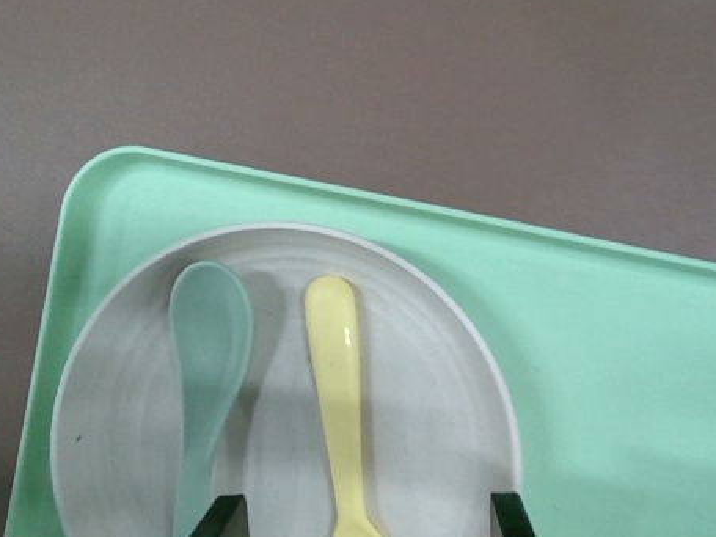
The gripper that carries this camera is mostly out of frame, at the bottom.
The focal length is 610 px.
**Forward gap along the approach axis between gripper tips and the green tray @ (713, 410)?
Options: 0.052 metres | 0.088 metres**
0.088 metres

**Forward gap along the approach axis between gripper tips and the plate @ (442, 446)?
Options: 0.404 metres | 0.099 metres | 0.200 metres**
0.099 metres

**Side of the plate with respect to the end effector: left or right?
Options: right | left**
right

**To get the tool pointing straight at the green tray, which way do I go and by how much?
Options: left by 0.139 metres; up by 0.003 metres | right by 0.139 metres; up by 0.003 metres**
right by 0.139 metres; up by 0.003 metres

